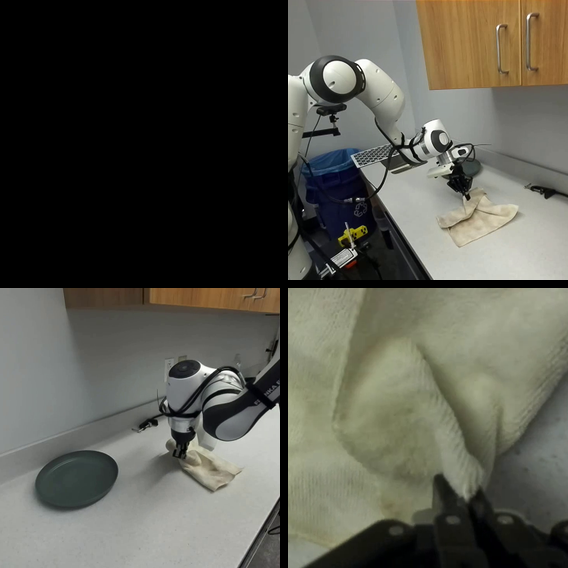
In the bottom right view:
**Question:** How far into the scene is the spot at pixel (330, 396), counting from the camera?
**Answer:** Around 8.0 inches

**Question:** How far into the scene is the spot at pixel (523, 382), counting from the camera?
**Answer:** Around 7.0 inches

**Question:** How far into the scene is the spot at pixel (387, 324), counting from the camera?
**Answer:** Around 7.4 inches

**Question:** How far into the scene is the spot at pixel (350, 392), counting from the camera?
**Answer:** Around 7.7 inches

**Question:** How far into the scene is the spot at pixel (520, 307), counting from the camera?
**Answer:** Around 6.8 inches

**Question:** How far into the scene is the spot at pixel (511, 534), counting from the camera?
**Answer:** Around 4.8 inches

